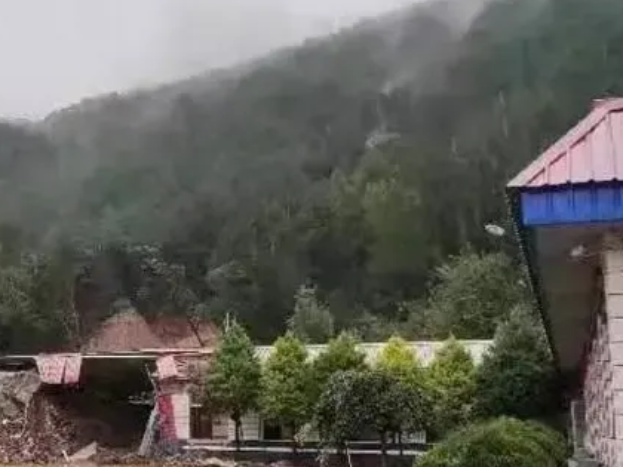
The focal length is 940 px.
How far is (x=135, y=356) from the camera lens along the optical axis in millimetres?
28032

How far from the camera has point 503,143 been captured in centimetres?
5092

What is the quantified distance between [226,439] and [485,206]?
25.3 m

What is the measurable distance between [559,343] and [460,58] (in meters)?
64.4

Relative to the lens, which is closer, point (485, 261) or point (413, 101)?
point (485, 261)

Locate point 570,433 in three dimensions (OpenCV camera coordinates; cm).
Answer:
(476, 368, 1733)

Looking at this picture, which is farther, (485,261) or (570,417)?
(485,261)

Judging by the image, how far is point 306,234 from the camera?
49103 millimetres

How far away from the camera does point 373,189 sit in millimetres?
50203

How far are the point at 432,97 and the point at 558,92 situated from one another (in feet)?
47.4

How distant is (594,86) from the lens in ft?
169

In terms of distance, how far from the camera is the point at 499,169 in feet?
163

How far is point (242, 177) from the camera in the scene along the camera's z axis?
60889 mm

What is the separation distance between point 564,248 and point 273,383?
709 inches

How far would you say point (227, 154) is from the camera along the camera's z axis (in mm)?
69014

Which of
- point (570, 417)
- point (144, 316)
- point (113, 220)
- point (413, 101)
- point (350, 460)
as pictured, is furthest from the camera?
point (413, 101)

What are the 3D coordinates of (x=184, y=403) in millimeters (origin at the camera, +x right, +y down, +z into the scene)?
(-3584, 4820, 26352)

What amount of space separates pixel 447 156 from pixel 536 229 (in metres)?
48.0

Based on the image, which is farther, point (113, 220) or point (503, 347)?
point (113, 220)

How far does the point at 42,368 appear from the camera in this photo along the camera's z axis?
92.5 feet

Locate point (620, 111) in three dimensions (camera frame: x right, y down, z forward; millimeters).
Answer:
(1872, -736, 5720)

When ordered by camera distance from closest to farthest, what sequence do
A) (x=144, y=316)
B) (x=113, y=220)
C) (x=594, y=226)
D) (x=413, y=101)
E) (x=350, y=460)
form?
(x=594, y=226) → (x=350, y=460) → (x=144, y=316) → (x=113, y=220) → (x=413, y=101)

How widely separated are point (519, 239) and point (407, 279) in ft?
133
